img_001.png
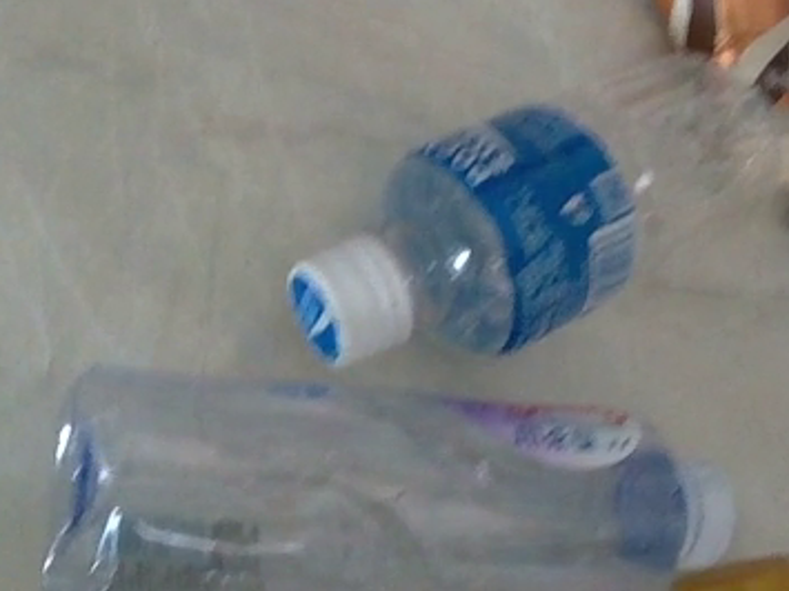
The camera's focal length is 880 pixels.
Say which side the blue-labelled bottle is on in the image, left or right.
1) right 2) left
1)
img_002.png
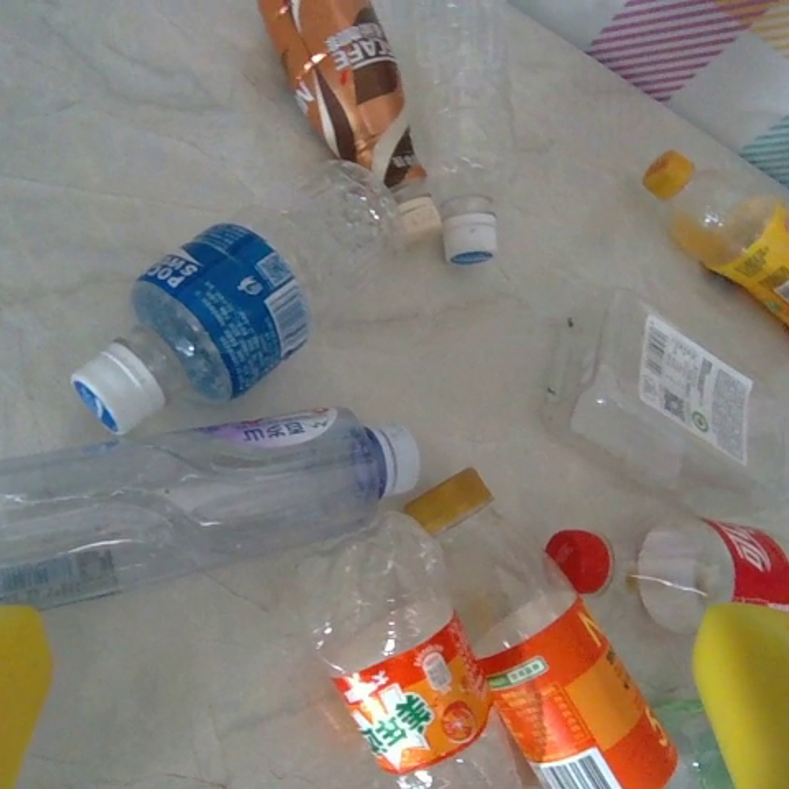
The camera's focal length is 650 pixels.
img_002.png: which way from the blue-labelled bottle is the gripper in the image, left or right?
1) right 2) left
1)
